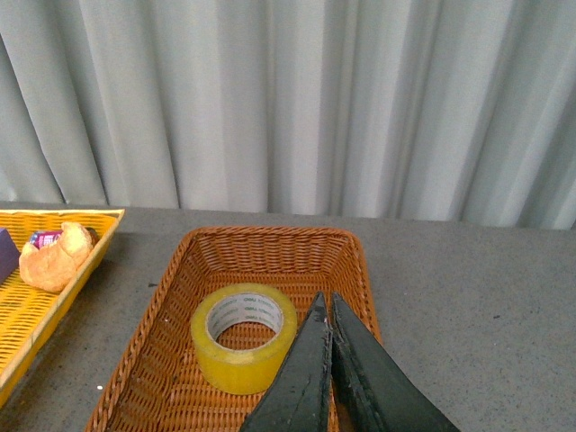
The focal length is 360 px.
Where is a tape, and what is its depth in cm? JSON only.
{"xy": [235, 371], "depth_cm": 33.5}
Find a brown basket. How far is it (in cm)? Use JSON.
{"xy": [157, 391], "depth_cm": 34.7}
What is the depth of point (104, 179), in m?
0.693
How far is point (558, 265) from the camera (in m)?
0.562
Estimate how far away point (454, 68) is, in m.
0.549
